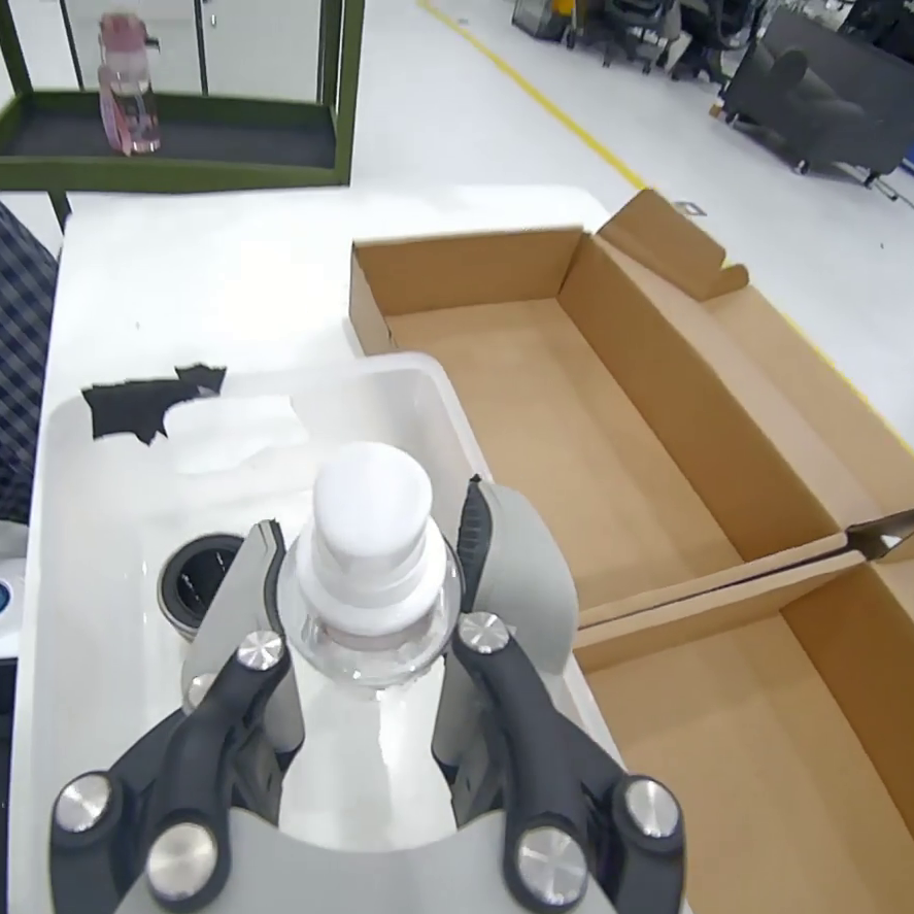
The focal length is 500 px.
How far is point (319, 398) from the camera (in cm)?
26.1
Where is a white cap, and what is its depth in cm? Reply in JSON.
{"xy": [371, 553], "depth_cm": 8.0}
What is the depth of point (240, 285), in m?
0.437
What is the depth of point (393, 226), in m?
0.507
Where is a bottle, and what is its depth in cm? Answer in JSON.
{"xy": [129, 111], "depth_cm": 87.7}
